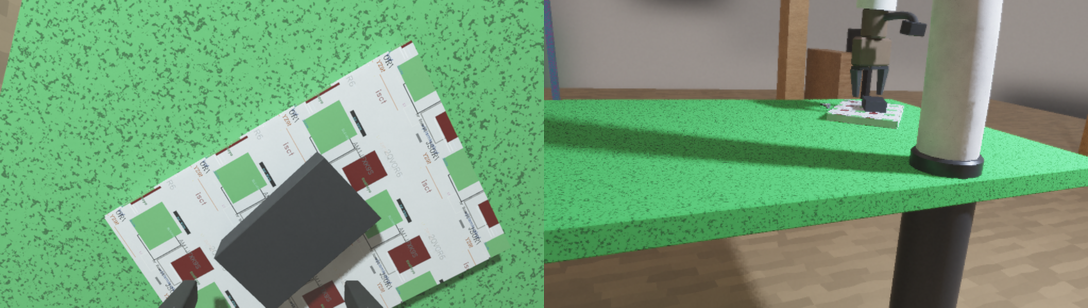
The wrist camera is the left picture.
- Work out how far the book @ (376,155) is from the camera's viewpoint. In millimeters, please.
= 144
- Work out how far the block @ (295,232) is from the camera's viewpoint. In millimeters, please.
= 129
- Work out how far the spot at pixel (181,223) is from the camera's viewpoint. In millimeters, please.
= 150
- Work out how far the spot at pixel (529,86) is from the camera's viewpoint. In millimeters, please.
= 153
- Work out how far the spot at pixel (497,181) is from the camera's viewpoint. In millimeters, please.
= 161
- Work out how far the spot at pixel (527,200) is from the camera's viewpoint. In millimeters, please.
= 162
